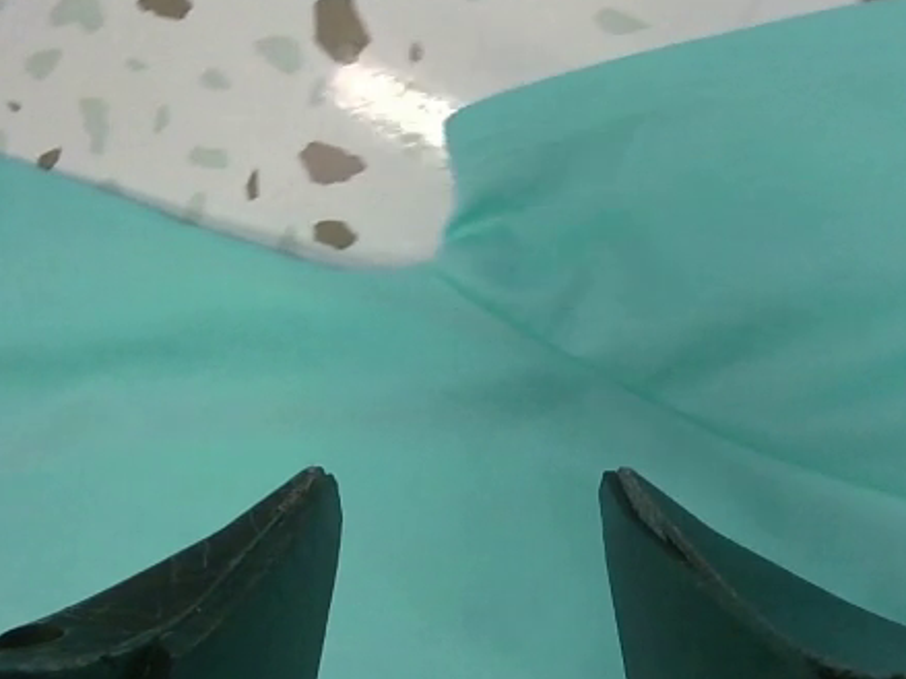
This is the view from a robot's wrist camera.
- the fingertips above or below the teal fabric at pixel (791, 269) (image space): below
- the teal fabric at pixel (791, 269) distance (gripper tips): 10.6cm
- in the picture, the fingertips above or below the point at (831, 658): above
